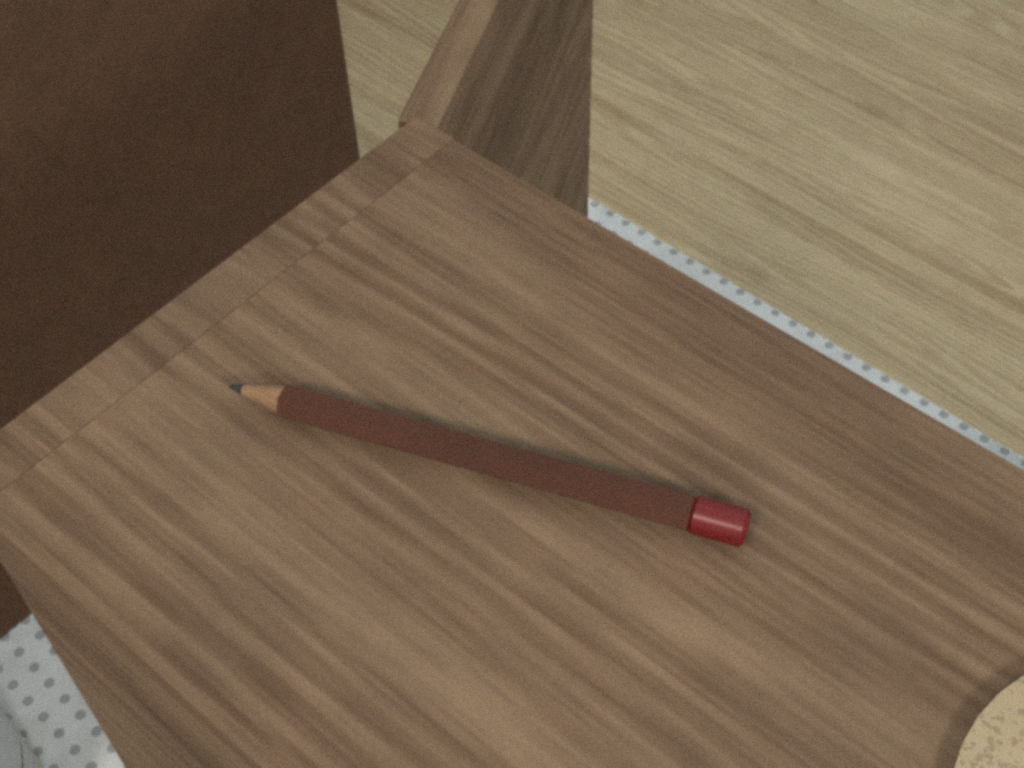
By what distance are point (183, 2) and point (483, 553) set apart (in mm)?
609

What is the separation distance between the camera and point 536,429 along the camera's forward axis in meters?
0.384

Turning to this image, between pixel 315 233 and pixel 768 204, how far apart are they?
143.0cm

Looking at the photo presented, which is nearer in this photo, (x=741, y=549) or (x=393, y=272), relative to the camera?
(x=741, y=549)

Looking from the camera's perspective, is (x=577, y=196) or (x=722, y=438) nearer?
(x=722, y=438)

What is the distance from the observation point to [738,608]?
13.69 inches

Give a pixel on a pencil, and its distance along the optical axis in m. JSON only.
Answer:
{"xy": [506, 462], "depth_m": 0.366}

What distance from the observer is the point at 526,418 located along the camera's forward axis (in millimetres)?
386

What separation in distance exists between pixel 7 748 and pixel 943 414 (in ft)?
1.658

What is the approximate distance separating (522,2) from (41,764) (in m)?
0.404

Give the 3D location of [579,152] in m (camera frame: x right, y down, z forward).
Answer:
(0.035, -0.121, 0.727)

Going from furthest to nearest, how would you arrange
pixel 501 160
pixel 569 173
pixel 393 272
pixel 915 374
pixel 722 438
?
pixel 915 374 > pixel 569 173 > pixel 501 160 > pixel 393 272 > pixel 722 438

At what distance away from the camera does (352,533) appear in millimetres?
364

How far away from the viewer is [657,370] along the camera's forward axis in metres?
0.396

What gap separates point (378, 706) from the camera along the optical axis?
334mm

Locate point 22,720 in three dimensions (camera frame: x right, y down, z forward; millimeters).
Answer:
(-236, 162, 667)

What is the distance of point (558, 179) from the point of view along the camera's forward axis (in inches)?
27.02

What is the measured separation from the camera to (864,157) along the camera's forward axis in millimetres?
1845
